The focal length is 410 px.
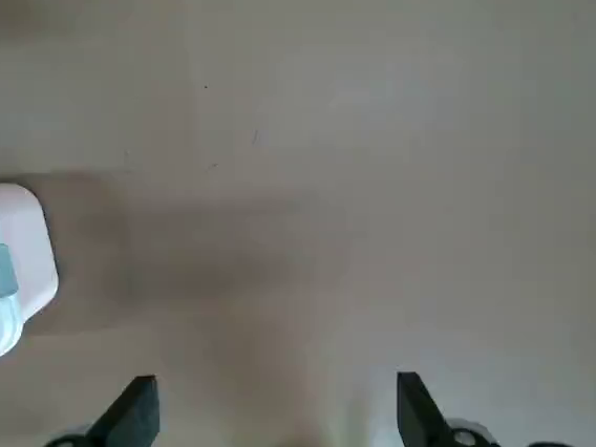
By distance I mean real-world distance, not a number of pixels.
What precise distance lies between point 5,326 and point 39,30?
0.402 metres

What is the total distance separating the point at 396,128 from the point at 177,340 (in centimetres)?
47.9

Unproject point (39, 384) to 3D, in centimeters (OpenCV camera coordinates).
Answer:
(-44.0, 27.4, 68.5)

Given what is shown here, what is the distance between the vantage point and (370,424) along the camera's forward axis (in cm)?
69.1

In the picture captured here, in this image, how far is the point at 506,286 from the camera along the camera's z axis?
635 millimetres

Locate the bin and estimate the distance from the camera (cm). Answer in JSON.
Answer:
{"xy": [25, 257], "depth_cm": 54.0}

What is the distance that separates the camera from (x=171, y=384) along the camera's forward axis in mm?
681

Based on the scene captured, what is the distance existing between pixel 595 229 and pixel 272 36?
1.849 ft

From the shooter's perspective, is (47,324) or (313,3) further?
(47,324)

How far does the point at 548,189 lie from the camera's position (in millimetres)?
602

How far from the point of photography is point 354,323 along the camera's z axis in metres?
0.653

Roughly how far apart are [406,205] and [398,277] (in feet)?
0.379

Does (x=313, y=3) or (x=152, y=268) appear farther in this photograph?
(x=152, y=268)

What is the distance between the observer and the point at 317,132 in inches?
23.32

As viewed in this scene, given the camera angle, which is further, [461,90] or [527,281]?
[527,281]

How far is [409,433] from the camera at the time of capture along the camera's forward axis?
0.407ft

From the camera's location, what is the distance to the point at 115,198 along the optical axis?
0.618 m

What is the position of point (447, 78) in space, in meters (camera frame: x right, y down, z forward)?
(0.211, -0.205, 0.573)
